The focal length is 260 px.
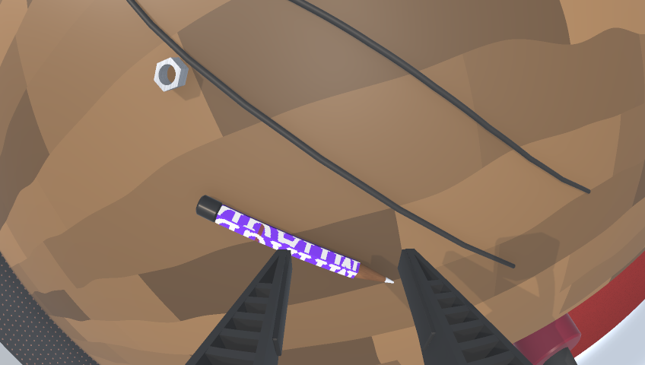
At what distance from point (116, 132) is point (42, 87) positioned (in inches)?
3.25

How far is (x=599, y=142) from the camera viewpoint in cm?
9.9

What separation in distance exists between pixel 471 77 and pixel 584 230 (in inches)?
6.35

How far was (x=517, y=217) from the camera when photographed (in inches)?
4.79

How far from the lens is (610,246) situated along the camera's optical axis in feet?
0.449

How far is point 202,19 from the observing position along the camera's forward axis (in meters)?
0.086

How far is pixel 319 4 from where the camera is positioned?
3.31 inches

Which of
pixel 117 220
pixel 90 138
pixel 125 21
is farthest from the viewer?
pixel 117 220

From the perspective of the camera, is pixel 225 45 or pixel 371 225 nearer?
pixel 225 45

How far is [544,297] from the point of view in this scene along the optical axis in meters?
0.157

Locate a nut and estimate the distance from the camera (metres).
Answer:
(163, 74), 0.092 metres

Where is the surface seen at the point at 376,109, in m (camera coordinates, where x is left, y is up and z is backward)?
(-0.022, 0.029, -0.101)

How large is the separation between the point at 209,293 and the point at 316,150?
0.119 meters

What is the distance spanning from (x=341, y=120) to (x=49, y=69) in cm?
18.1

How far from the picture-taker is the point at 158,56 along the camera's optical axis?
3.59 inches

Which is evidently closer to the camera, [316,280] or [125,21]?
[125,21]

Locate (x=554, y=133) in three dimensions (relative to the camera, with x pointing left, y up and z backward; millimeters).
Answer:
(-123, 26, -100)

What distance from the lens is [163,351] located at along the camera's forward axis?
20.4 centimetres

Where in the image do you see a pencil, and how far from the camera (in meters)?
[284,240], 0.119 meters
